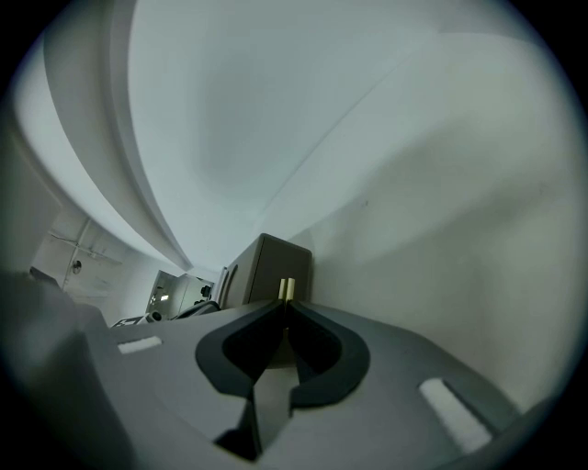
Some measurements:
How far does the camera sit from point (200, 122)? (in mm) approx. 256 mm
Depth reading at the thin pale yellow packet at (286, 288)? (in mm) approx. 111 mm
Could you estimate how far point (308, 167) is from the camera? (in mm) approx. 289 mm
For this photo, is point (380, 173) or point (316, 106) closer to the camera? point (380, 173)
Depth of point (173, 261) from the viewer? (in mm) approx. 1627 mm
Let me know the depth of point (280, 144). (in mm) approx. 300 mm
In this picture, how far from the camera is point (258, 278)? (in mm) approx. 123 mm
